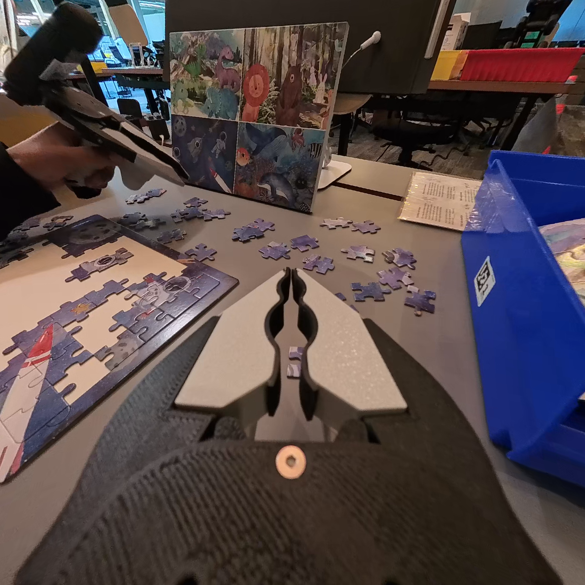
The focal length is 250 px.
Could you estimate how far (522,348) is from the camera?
0.467 feet

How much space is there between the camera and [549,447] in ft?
0.367

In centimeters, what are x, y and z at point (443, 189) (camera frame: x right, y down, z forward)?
(27.2, -18.5, 44.2)

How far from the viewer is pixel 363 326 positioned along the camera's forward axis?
91 mm

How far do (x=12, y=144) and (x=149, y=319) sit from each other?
510mm

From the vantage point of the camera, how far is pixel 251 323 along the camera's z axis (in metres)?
0.091

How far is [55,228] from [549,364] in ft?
1.785

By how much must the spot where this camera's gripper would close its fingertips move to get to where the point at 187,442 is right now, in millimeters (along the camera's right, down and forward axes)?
(-24, 49, -96)

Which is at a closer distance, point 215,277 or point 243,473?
point 243,473

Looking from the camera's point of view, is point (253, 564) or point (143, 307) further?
point (143, 307)

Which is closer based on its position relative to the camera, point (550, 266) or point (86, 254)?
point (550, 266)

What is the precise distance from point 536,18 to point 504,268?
207.9 cm

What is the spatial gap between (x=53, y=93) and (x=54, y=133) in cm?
4.6

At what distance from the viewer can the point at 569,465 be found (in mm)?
116

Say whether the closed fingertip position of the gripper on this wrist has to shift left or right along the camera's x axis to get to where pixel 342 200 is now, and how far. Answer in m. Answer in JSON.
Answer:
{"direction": "right", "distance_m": 0.086}

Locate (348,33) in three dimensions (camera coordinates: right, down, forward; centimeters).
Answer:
(7.2, -33.3, 31.5)

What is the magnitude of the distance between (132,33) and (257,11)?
277.6 centimetres

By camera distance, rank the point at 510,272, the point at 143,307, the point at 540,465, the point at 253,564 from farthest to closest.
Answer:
the point at 143,307
the point at 510,272
the point at 540,465
the point at 253,564

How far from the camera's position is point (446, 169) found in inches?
97.72

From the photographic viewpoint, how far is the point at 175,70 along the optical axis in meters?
0.410

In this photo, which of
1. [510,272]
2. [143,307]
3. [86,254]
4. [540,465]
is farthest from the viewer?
[86,254]

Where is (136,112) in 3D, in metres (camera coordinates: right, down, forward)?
(-0.448, -0.516, 0.705)

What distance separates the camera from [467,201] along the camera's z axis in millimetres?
408

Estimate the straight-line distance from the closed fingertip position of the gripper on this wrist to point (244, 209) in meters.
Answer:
0.286

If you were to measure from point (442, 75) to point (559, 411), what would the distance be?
1.674 m

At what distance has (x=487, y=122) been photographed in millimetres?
3452

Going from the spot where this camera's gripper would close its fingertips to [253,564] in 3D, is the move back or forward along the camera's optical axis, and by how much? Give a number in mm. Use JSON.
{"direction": "back", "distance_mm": 115}
